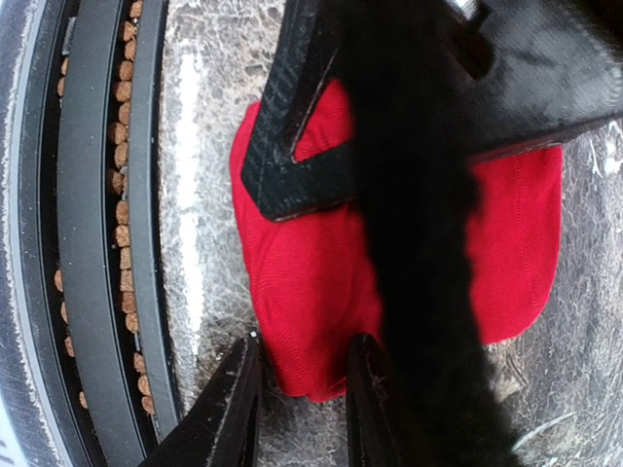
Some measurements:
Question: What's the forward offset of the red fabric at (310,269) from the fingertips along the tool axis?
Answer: 1.4 centimetres

